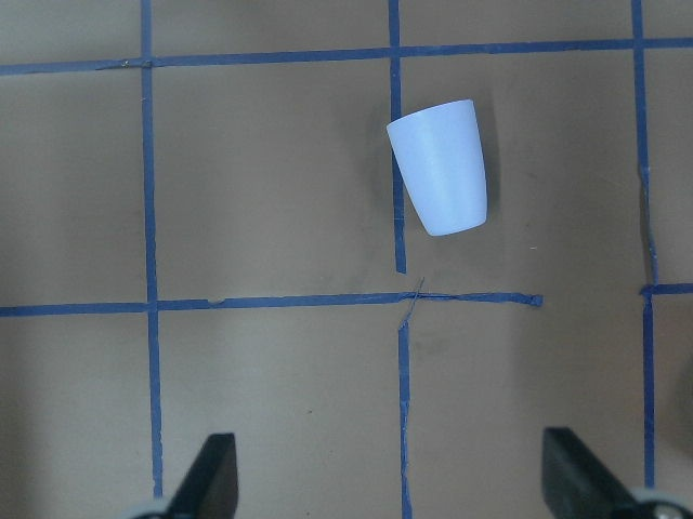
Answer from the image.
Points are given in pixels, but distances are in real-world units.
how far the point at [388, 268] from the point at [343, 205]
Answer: 7.5 centimeters.
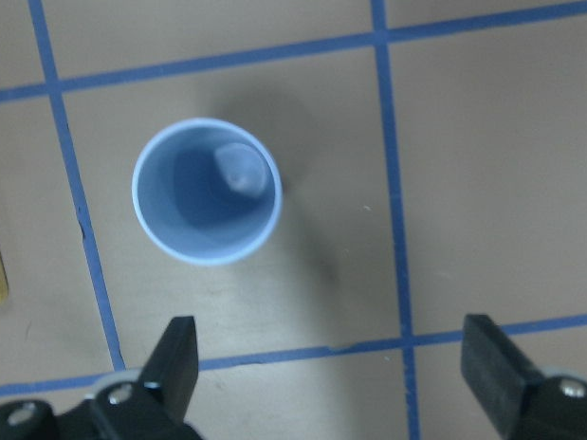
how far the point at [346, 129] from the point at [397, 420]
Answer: 24.7 centimeters.
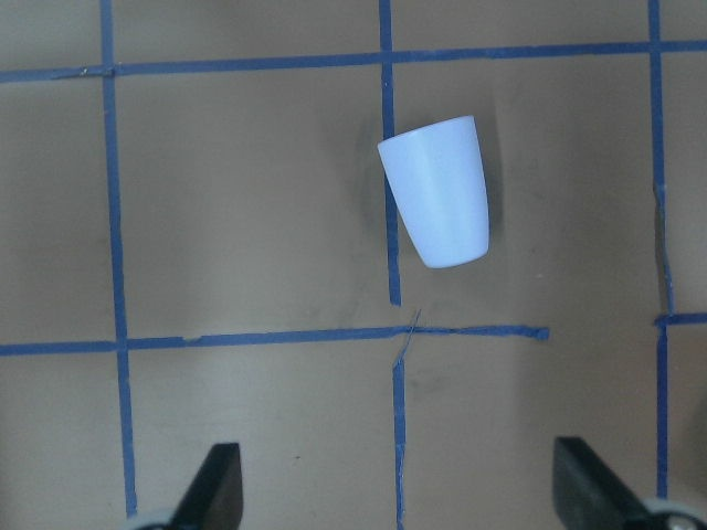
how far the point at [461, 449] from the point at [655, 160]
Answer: 30.9 centimeters.
